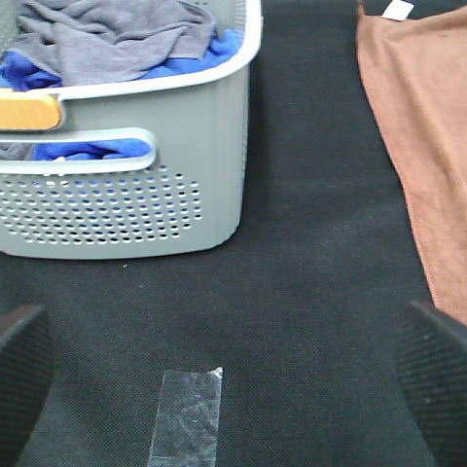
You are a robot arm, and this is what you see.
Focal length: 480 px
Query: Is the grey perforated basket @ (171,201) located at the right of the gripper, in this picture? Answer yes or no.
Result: no
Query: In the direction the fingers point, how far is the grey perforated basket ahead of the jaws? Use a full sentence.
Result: Along where the gripper points, the separation between its tips and the grey perforated basket is 0.245 meters.
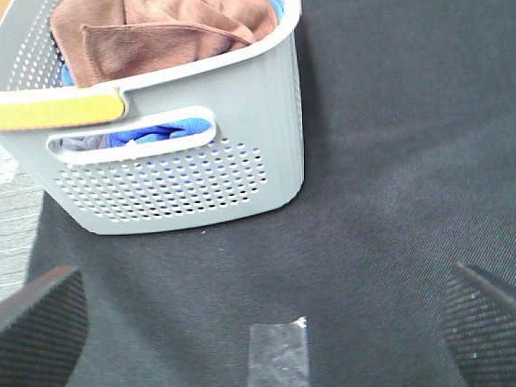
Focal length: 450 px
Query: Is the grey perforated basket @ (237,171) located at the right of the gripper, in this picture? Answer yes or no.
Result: no
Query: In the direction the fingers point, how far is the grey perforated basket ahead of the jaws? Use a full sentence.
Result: Along where the gripper points, the separation between its tips and the grey perforated basket is 0.248 meters.
